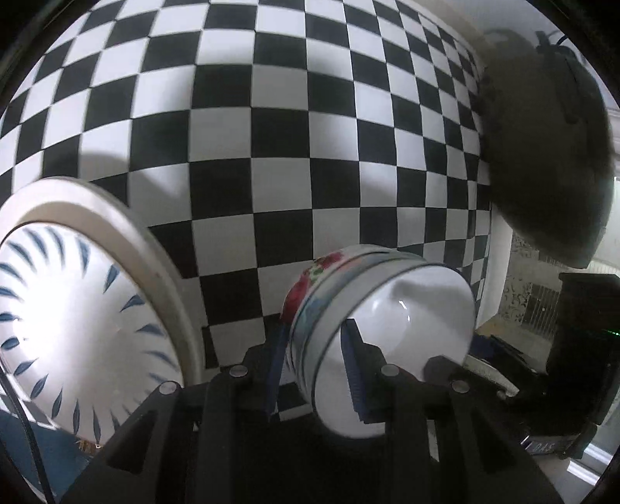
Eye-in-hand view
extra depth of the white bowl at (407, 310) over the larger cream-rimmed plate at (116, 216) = 3 in
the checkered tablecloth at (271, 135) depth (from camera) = 6 in
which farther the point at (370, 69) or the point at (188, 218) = the point at (370, 69)
